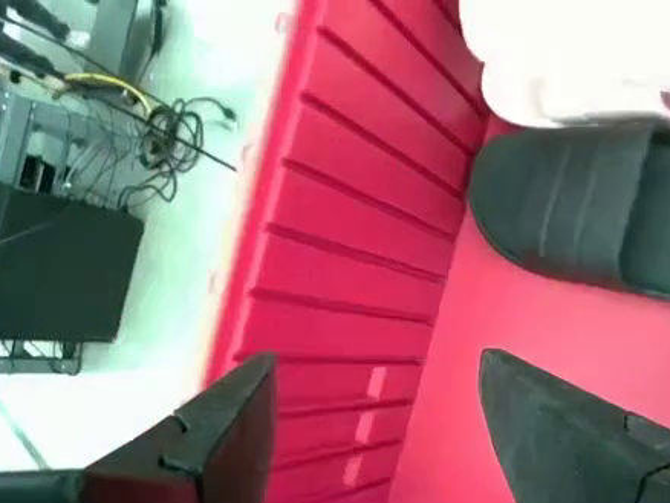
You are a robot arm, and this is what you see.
From the fingertips, how would one move along the gripper's axes to arrive at the black slide at (620, 208)?
Options: 13.9 cm left, then 0.3 cm up, then 15.7 cm forward | 13.9 cm right, then 0.3 cm up, then 15.7 cm forward
13.9 cm right, then 0.3 cm up, then 15.7 cm forward
sideways + vertical offset from gripper axis to the strap at (589, 161)
Options: 12.9 cm right, then 2.5 cm down | 12.9 cm left, then 2.5 cm down | 12.9 cm right, then 2.5 cm up | 12.9 cm left, then 2.5 cm up
12.9 cm right, then 2.5 cm up
Teleop check — nudging the hand 40 cm forward, would it still be short of the strap at (589, 161)?
Options: No | Yes
No
